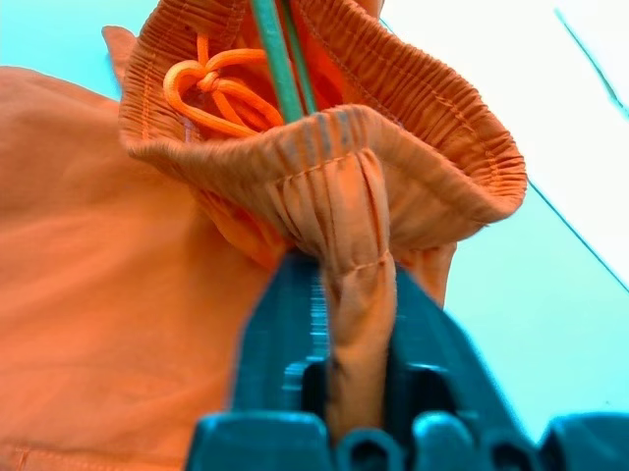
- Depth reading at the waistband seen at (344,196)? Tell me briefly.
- Roughly 64 mm.
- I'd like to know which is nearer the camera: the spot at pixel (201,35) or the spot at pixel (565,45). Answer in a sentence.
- Pretty sure it's the spot at pixel (201,35).
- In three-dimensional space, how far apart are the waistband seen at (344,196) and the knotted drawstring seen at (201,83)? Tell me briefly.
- Roughly 79 mm in a straight line.
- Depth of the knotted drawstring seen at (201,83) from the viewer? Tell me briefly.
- About 120 mm.
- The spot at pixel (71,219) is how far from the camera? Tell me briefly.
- 180 mm.
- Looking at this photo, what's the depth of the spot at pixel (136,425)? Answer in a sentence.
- Its depth is about 134 mm.
